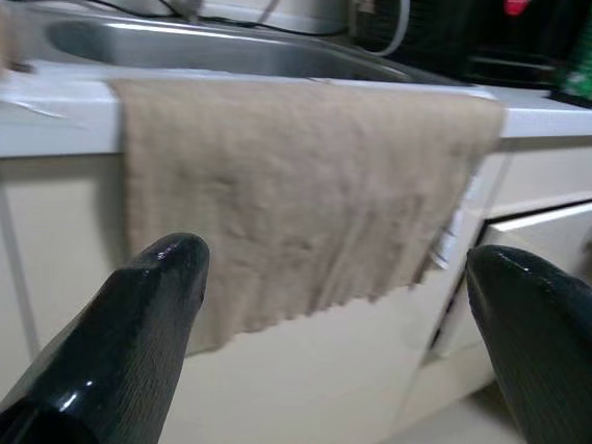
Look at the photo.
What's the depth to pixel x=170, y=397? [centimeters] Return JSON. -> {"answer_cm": 8.3}
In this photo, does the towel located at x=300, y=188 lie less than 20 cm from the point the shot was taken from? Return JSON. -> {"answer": false}
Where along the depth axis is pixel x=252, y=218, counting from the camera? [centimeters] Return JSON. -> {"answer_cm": 34.8}
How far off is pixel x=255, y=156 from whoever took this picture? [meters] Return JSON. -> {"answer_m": 0.317}
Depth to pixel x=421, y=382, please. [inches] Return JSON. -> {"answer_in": 32.0}
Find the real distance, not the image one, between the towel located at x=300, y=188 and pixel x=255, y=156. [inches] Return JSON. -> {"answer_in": 2.2}
